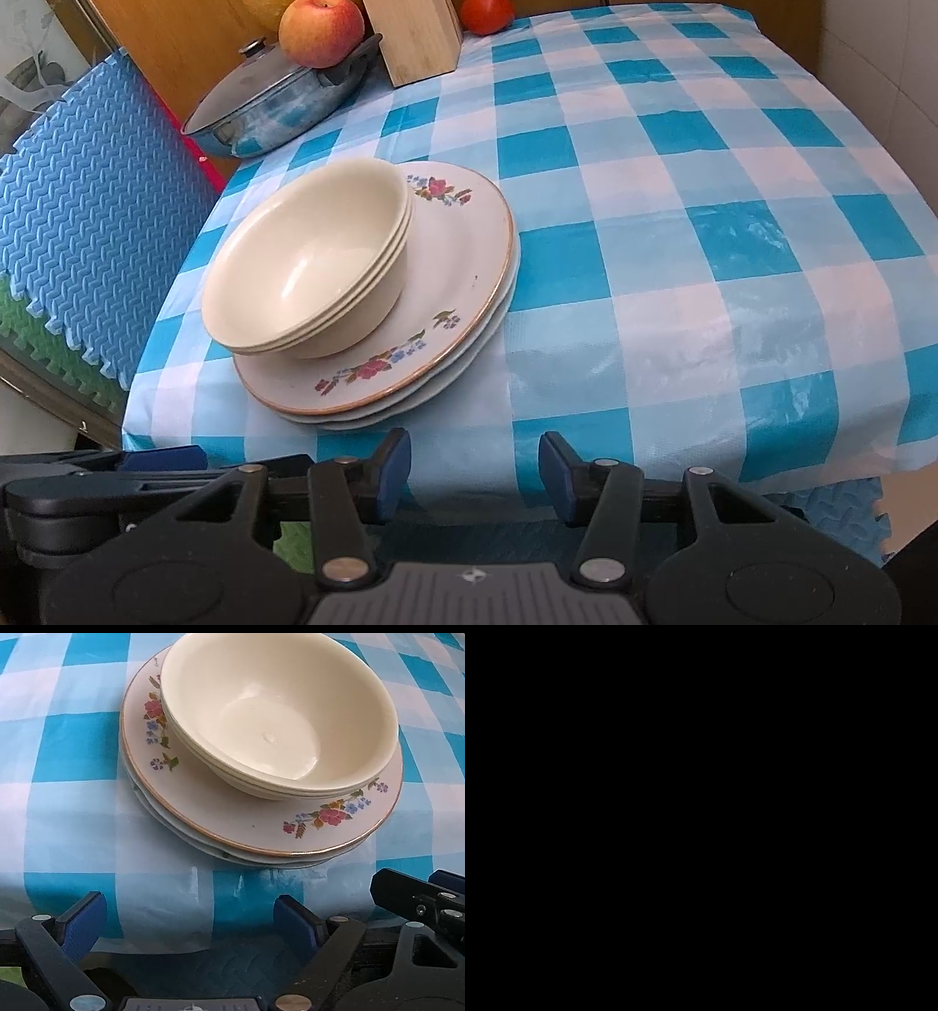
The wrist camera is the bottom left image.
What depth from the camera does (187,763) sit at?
174 millimetres

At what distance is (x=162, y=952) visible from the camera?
0.676 feet

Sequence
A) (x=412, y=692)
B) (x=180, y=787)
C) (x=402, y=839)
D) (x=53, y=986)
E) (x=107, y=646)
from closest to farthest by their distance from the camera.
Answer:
(x=53, y=986), (x=180, y=787), (x=402, y=839), (x=107, y=646), (x=412, y=692)

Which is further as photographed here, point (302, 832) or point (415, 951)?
point (302, 832)

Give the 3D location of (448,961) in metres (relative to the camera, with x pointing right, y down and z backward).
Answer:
(0.058, 0.036, -0.073)

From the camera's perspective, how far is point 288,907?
12.8 centimetres

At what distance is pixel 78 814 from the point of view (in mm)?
187

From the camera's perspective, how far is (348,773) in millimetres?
156

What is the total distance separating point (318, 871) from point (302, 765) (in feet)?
0.224

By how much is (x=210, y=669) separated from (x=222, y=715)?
2.5 cm

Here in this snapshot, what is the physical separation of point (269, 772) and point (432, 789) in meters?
0.156

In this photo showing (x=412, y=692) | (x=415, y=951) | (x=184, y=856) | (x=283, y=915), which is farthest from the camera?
(x=412, y=692)

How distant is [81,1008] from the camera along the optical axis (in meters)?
0.055

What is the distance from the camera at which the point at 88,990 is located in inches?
2.42

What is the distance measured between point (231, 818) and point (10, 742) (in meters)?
0.161

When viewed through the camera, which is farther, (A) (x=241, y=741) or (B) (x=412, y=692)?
(B) (x=412, y=692)

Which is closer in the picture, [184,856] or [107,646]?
[184,856]

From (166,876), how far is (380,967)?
129 millimetres

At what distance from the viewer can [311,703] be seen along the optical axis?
188mm

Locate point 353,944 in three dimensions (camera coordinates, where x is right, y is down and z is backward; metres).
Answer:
(0.033, 0.032, -0.086)

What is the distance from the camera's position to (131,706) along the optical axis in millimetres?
185

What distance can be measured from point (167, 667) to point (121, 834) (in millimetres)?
95

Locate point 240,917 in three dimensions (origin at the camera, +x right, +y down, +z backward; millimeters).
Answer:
(6, 55, -197)
